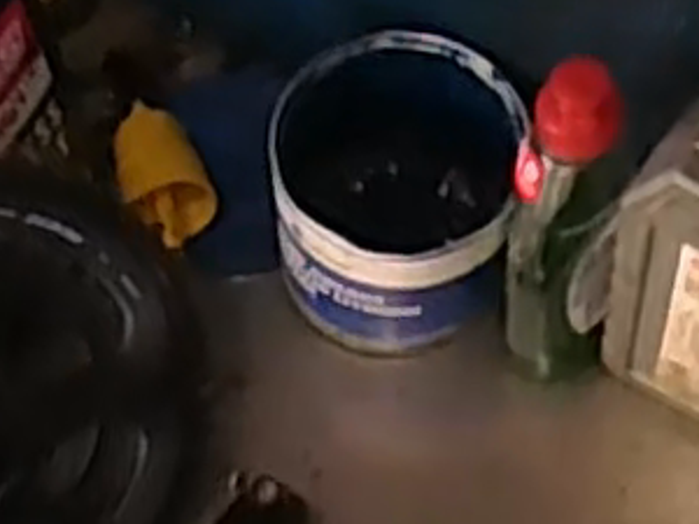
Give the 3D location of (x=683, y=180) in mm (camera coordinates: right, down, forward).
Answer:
(112, -27, 497)

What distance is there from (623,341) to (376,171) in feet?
0.450

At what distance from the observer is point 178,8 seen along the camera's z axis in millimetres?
736

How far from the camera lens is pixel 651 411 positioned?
2.048 feet

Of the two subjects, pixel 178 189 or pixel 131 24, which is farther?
pixel 131 24

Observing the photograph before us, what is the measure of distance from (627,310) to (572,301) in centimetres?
2.6

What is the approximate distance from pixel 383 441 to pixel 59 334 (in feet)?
0.489

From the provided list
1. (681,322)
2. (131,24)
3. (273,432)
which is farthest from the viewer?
(131,24)

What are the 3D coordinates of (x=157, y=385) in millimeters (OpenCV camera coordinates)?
(-75, 48, 584)

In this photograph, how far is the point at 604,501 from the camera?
600 mm

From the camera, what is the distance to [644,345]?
0.591 metres

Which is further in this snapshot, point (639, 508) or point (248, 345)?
point (248, 345)

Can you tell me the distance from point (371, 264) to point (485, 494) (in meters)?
0.112

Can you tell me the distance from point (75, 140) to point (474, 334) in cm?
20.6

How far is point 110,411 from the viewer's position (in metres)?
0.576

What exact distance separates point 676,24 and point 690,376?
0.461 feet

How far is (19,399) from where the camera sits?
558 mm

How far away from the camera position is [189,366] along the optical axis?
1.926 feet

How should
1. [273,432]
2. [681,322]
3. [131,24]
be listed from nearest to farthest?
[681,322], [273,432], [131,24]

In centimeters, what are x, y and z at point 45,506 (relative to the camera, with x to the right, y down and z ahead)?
(-11.6, 9.3, 57.0)

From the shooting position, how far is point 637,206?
1.709 feet

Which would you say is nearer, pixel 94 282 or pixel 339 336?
pixel 94 282

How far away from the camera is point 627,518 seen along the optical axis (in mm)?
594
